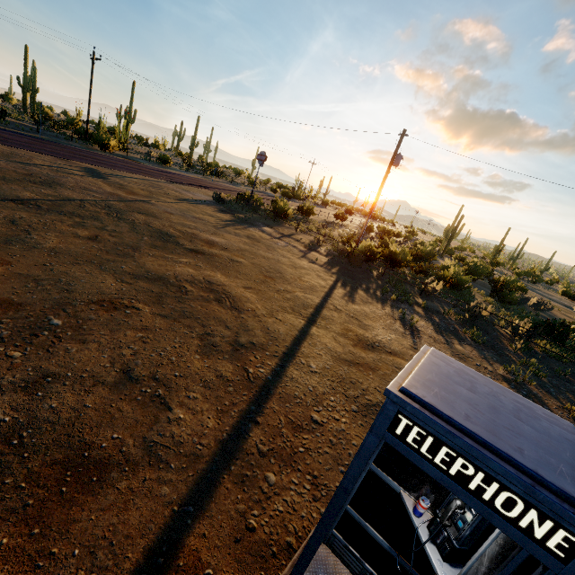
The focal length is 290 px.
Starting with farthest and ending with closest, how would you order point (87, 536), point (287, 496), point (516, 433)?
point (287, 496) > point (87, 536) > point (516, 433)

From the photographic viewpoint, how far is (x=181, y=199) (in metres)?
18.6

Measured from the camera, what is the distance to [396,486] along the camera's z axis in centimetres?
260

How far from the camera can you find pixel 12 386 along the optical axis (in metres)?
3.78

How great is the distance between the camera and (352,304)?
444 inches

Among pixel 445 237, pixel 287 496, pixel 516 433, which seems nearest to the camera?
pixel 516 433

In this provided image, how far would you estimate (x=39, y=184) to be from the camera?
12.0 metres

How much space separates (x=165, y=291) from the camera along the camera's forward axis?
7387mm

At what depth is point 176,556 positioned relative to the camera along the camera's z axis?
276 centimetres

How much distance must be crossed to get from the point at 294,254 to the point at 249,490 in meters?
12.7

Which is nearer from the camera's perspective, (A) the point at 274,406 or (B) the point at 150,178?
(A) the point at 274,406

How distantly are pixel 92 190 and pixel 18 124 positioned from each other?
73.9ft

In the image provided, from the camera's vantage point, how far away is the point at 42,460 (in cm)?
315

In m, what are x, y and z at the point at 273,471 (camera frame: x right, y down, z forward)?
(-0.19, 2.49, 3.89)

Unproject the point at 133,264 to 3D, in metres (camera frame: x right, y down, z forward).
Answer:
(-4.37, -0.65, 8.16)

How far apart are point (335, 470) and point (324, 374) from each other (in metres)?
2.28

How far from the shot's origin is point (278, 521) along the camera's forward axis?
3.33m

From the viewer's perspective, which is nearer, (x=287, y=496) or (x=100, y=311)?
(x=287, y=496)

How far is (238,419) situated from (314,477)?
1.37 m

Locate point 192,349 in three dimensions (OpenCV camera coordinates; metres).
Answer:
(-1.86, 1.23, 5.65)

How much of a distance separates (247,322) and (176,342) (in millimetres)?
1970

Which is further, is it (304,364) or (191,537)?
(304,364)

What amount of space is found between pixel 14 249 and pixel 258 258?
781cm
